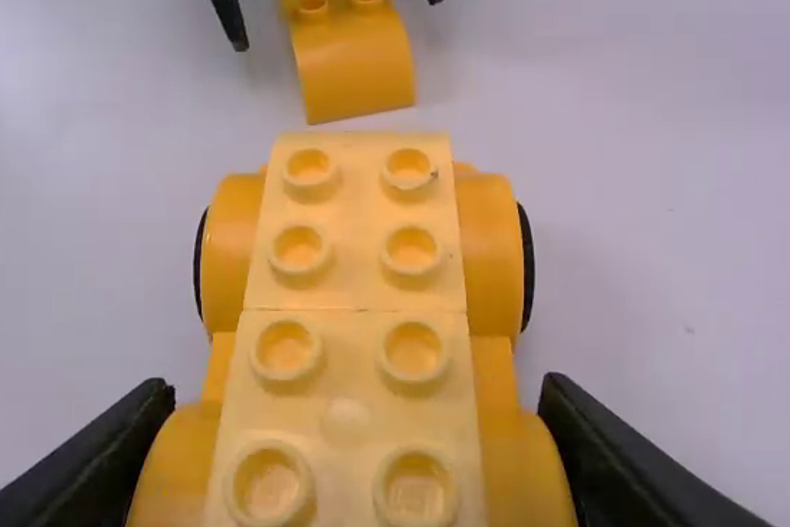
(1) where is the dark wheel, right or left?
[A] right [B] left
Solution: [A]
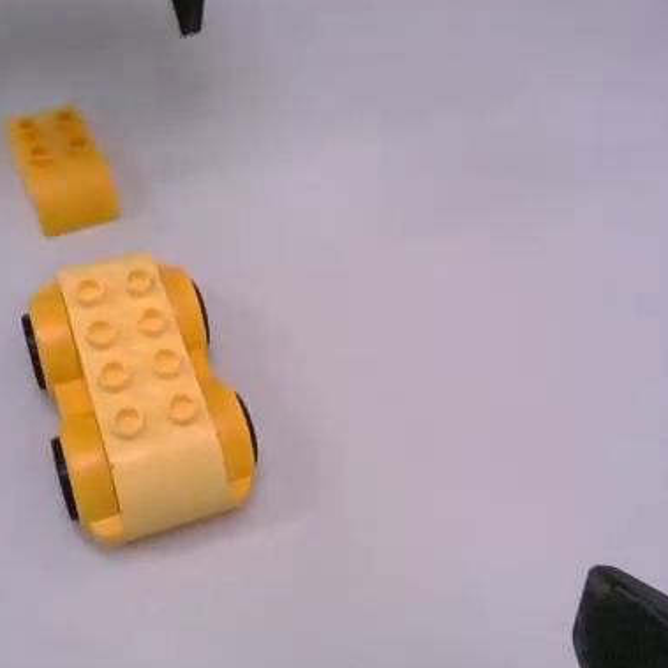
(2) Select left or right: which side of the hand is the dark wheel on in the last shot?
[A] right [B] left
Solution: [B]
